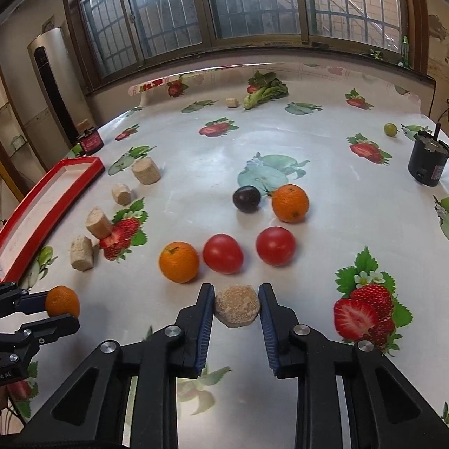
In the camera view, does sliding the red tomato at pixel x=222, y=253 toward the small green fruit at pixel x=390, y=129 mean moving it right or left? Answer: right
From the camera's perspective, is 'to the right of the red tomato at pixel x=222, y=253' a wrong description of where the small green fruit at pixel x=390, y=129 is? Answer: no
Suppose someone insists the red tomato at pixel x=222, y=253 is not closer to the camera than the small green fruit at pixel x=390, y=129. Are they wrong or right? Answer: wrong
